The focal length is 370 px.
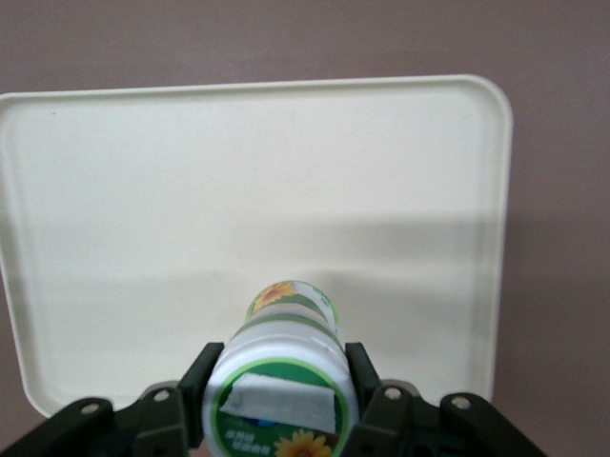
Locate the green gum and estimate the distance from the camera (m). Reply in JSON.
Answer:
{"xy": [283, 376], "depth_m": 0.114}

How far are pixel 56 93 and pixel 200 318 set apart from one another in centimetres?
19.7

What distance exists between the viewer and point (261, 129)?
26.5cm

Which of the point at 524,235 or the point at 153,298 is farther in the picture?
the point at 153,298

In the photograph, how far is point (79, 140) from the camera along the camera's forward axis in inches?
10.73

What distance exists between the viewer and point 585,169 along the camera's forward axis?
0.855 ft

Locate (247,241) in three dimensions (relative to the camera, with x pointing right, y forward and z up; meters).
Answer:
(-0.047, 0.280, -0.009)

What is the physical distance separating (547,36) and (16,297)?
44.3cm

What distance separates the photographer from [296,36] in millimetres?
254

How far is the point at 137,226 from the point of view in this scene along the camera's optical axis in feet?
0.926

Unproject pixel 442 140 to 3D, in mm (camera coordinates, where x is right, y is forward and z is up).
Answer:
(95, 260, 63)

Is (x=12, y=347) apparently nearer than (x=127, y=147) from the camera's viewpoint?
No

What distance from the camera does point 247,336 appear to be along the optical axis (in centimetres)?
12.4

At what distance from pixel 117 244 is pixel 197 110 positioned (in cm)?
12.1

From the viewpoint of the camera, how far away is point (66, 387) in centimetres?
31.1

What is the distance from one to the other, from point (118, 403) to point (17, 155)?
216 millimetres

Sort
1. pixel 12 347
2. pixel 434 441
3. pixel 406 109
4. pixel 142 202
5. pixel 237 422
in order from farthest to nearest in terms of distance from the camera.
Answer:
pixel 12 347, pixel 142 202, pixel 406 109, pixel 237 422, pixel 434 441

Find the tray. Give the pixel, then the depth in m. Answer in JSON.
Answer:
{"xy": [114, 182], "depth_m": 0.277}

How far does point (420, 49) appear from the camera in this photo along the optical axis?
0.825 ft
